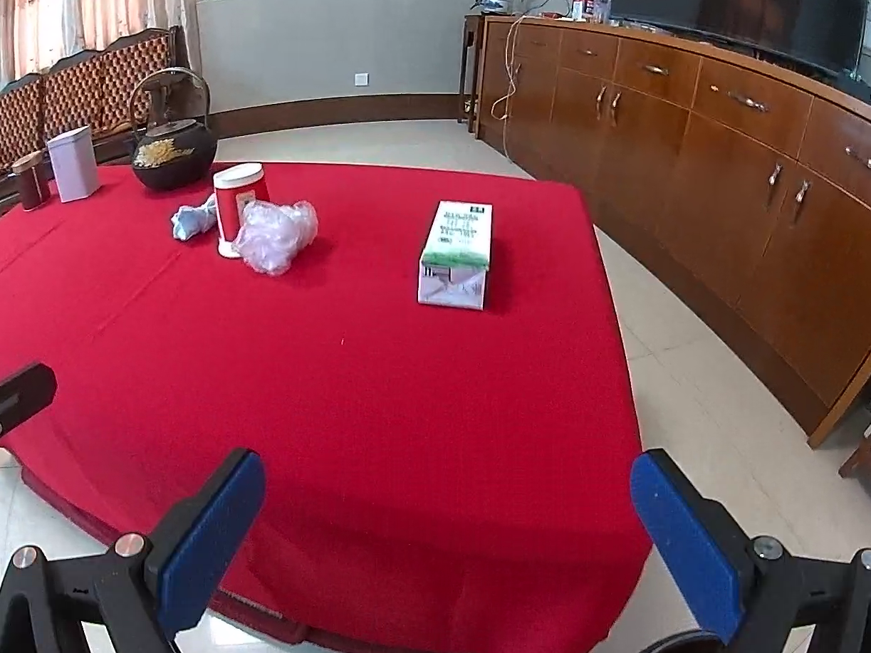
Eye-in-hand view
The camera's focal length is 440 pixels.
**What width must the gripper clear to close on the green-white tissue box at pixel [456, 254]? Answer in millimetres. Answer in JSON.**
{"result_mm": 52}

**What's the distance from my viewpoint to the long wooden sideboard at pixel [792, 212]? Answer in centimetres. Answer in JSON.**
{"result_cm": 76.4}

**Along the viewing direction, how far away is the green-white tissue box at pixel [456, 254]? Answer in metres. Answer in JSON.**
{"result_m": 0.335}

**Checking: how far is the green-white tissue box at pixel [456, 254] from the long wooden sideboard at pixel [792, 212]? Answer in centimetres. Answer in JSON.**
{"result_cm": 93.2}

